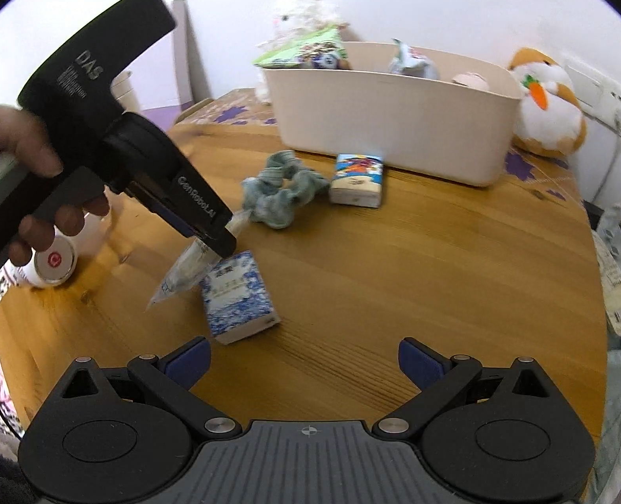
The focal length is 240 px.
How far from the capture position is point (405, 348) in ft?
0.35

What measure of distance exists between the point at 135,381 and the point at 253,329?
0.09 m

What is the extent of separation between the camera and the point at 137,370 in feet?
0.21

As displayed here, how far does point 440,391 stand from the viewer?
6.1cm

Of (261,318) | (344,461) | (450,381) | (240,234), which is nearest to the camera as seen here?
(344,461)

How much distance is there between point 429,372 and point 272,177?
181 mm

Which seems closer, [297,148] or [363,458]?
[363,458]

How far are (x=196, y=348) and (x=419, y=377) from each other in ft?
0.35

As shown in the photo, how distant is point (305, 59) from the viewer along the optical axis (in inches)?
7.36

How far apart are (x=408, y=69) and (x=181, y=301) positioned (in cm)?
28.4

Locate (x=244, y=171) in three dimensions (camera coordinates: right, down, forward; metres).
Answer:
(-0.075, -0.091, 0.258)

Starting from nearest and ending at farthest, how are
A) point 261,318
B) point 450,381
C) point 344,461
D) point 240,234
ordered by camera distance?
point 344,461 < point 450,381 < point 261,318 < point 240,234

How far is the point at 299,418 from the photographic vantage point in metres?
0.12

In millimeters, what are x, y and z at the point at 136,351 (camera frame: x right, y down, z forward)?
(-145, 82, 151)

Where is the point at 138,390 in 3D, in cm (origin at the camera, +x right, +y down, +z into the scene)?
(-6.6, 5.2, 6.4)

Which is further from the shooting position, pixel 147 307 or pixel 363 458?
pixel 147 307

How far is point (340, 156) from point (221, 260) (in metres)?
0.15

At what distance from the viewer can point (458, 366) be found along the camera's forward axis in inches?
2.89

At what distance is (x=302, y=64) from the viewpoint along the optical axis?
188 mm

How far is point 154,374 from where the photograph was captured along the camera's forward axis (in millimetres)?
66

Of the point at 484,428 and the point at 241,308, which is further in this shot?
the point at 241,308

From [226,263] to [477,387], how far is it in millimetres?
172

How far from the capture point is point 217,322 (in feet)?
0.48
